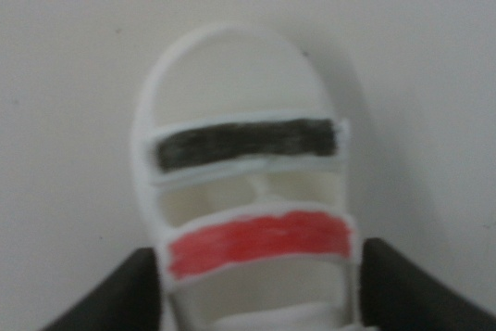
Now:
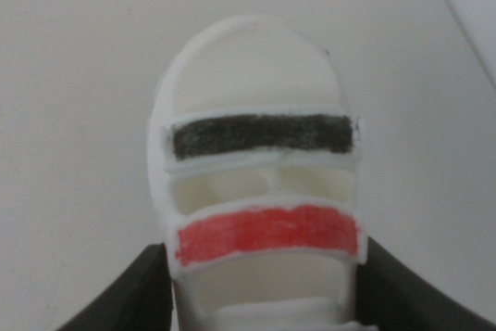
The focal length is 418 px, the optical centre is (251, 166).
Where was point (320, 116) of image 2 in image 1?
moved
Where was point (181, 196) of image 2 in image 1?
moved
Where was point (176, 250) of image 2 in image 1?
moved
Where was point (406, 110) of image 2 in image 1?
out of view
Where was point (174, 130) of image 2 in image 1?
moved
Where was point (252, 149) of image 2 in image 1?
moved
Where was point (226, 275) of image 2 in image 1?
moved
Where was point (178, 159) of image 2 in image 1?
moved
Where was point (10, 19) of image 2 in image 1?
[17, 111]
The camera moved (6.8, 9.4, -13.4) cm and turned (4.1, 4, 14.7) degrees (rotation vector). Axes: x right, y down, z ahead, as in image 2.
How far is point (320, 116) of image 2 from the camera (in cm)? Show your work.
Match in image 1: it moved, so can't triangulate
Estimated depth ≈ 10.3 cm
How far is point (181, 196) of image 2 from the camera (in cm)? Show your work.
Match in image 1: it moved, so can't triangulate
Estimated depth ≈ 10.2 cm
